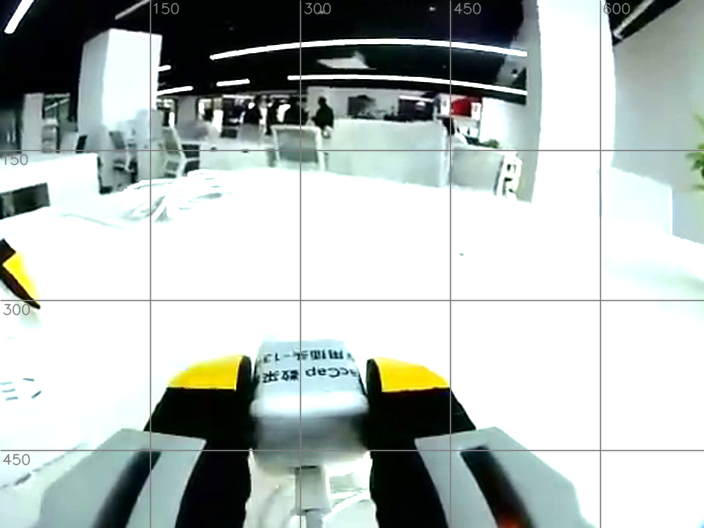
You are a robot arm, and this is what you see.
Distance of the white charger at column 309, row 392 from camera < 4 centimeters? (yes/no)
No

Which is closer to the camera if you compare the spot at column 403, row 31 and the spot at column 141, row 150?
spot at column 141, row 150

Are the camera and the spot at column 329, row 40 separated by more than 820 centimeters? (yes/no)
No

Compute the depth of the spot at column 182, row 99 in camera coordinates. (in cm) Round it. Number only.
433

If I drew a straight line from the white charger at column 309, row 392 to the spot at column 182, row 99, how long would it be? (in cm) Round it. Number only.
581

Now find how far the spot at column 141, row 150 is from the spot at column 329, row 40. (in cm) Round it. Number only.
302

